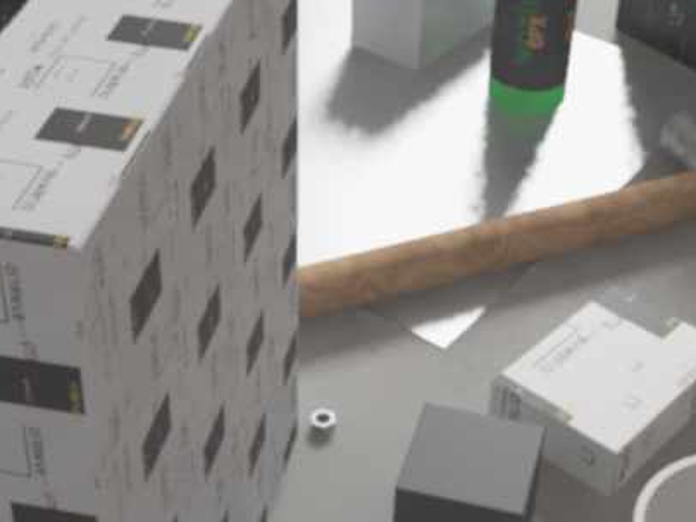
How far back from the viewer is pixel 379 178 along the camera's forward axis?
79.3 cm

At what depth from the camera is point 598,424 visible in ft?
2.00

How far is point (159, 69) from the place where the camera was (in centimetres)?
39.0

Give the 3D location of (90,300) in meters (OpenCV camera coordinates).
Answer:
(-0.059, 0.009, 0.341)

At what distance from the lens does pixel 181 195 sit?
403 millimetres

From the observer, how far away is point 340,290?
27.06 inches

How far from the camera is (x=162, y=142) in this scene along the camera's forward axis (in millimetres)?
378

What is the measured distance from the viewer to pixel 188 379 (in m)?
0.44

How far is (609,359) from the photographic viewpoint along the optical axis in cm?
64.1

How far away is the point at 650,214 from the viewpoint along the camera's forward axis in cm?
74.3
